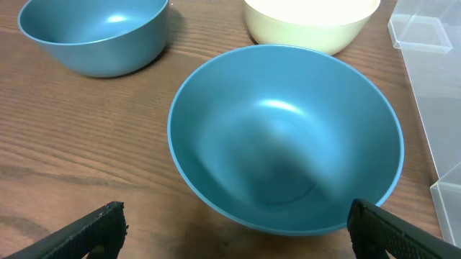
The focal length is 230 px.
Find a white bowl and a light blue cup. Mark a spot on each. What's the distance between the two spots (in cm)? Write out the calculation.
White bowl: pixel (319, 24), depth ≈ 23.8 cm
Light blue cup: pixel (285, 139), depth ≈ 23.0 cm
Gap across the image ≈ 12.3 cm
Depth gap = 23.8 - 23.0 = 0.8 cm
Straight-line distance = √(gap across the image² + depth gap²) = √(12.3² + 0.8²) = 12.3 cm
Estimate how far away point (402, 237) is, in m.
0.065
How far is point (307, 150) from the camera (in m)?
0.222
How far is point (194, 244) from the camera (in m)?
0.180
